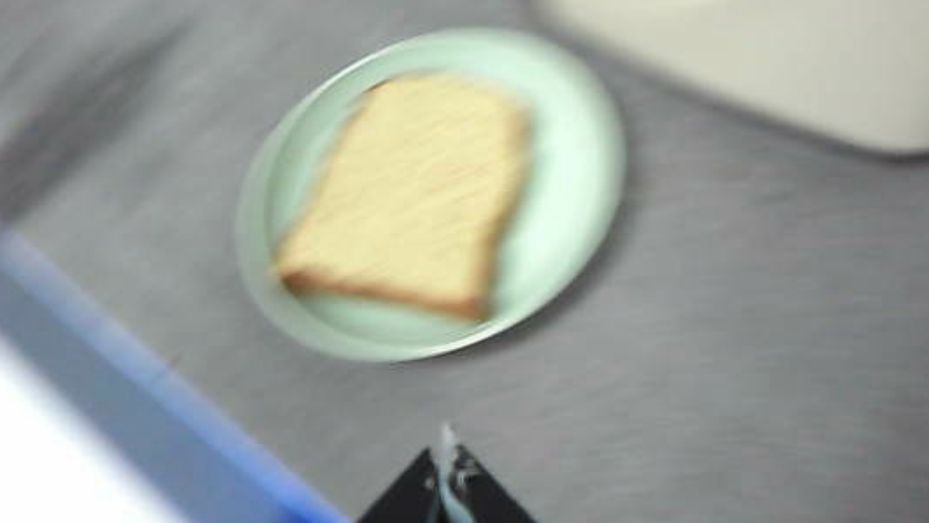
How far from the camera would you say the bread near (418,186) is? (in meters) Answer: 0.425m.
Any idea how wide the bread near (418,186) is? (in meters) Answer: 0.107m.
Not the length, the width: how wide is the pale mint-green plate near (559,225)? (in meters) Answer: 0.231m.
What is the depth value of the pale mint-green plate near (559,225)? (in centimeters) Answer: 41.8cm.
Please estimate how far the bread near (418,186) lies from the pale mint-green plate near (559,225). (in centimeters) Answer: 7.8cm.
